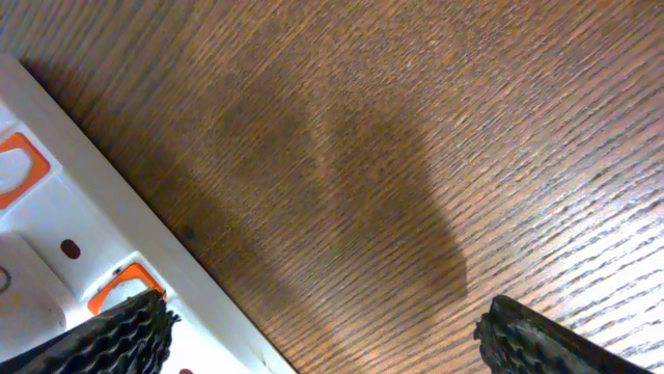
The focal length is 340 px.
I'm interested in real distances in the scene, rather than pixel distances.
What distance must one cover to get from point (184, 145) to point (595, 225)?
13.5cm

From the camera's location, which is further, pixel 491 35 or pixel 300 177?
pixel 300 177

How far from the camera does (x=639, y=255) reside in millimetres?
97

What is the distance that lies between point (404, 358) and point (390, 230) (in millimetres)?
49

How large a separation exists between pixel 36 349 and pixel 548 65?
0.438ft

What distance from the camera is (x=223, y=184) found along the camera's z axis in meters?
0.121

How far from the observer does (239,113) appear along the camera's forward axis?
0.373 feet

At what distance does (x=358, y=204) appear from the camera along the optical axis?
0.112m

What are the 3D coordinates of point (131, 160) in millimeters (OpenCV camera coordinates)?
(-74, -10, 126)

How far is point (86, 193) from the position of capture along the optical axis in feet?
0.351

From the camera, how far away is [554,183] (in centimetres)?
9.8

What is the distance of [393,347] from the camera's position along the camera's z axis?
12.0 centimetres

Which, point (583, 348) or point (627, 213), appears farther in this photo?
point (627, 213)

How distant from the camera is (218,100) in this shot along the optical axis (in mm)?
114

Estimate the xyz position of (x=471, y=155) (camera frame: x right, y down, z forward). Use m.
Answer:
(0.043, -0.009, 0.101)

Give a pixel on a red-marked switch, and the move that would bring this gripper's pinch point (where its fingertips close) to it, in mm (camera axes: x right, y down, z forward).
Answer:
(117, 283), offset (-67, -4, 12)

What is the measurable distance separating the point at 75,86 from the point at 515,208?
159 millimetres

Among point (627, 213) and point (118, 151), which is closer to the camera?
point (627, 213)
